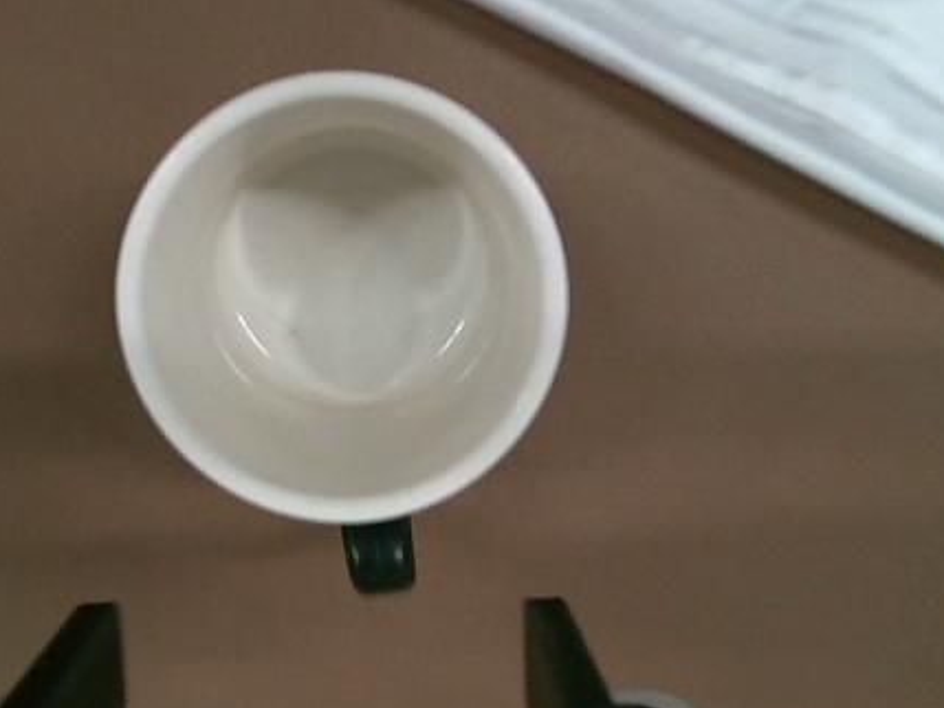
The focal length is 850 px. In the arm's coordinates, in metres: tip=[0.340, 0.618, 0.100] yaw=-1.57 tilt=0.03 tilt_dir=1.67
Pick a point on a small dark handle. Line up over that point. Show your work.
Small dark handle: pixel (379, 548)
Going straight down, the gripper lands at: (352, 476)
Offset right in the image ≈ 0.009 m
Offset up in the image ≈ -0.016 m
Image right, in the arm's axes = (cos(yaw), sin(yaw)) = (cos(-1.57), sin(-1.57)) = (0.001, -1.000)
Image up, in the arm's axes = (-sin(yaw), cos(yaw)) = (1.000, 0.001)
Move = offset right × image right + offset up × image up = 0.009 × (0.001, -1.000) + (-0.016) × (1.000, 0.001) = (-0.016, -0.009) m
Goal = tip + move = (0.340, 0.618) + (-0.016, -0.009) = (0.324, 0.609) m
Length of the move = √((-0.016)² + (-0.009)²) = 0.018 m
Lined up to begin with (within 0.02 m)? 0.018 < 0.02, so yes
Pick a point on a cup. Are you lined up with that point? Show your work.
Cup: pixel (344, 267)
Going straight down, the gripper lands at: (352, 476)
Offset right in the image ≈ 0.000 m
Offset up in the image ≈ 0.064 m
Image right, in the arm's axes = (cos(yaw), sin(yaw)) = (cos(-1.57), sin(-1.57)) = (0.001, -1.000)
Image up, in the arm's axes = (-sin(yaw), cos(yaw)) = (1.000, 0.001)
Move = offset right × image right + offset up × image up = 0.000 × (0.001, -1.000) + 0.064 × (1.000, 0.001) = (0.064, 0.000) m
Goal = tip + move = (0.340, 0.618) + (0.064, 0.000) = (0.404, 0.618) m
Length of the move = √(0.064² + 0.000²) = 0.064 m
Lined up (within 0.02 m)? 0.064 ≥ 0.02, so no
